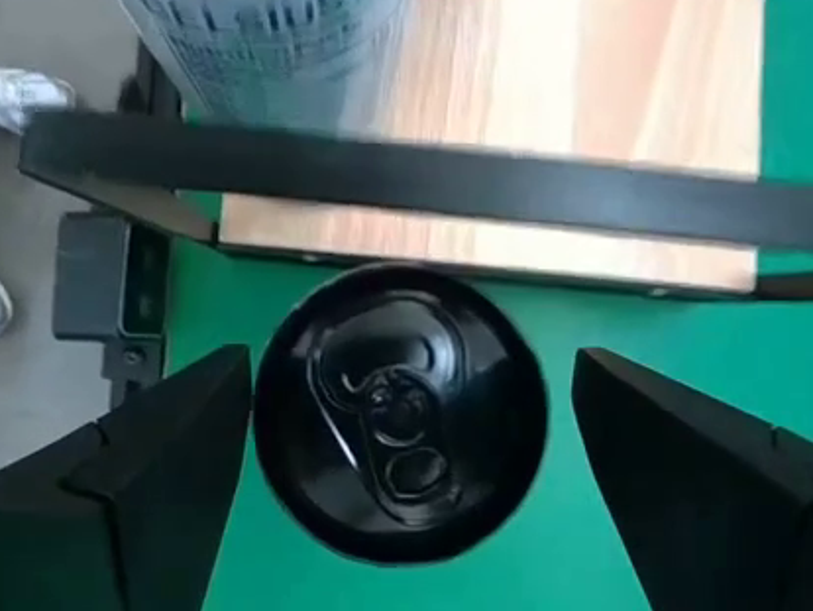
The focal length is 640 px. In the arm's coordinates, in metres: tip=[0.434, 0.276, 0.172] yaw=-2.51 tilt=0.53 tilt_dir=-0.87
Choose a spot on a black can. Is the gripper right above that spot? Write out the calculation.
Black can: at (399, 417)
Where the gripper would land: (418, 372)
Offset right in the picture ≈ -0.004 m
Offset up in the picture ≈ -0.008 m
Picture right, in the arm's axes = (cos(yaw), sin(yaw)) = (cos(-2.51), sin(-2.51)) = (-0.807, -0.590)
Picture up, in the arm's axes = (-sin(yaw), cos(yaw)) = (0.590, -0.807)
Move = offset right × picture right + offset up × picture up = -0.004 × (-0.807, -0.590) + (-0.008) × (0.590, -0.807) = (-0.001, 0.009) m
Target = tip + move = (0.434, 0.276) + (-0.001, 0.009) = (0.433, 0.285) m
Distance to move = √((-0.001)² + 0.009²) = 0.009 m
Lined up (within 0.02 m)? 0.009 < 0.02, so yes
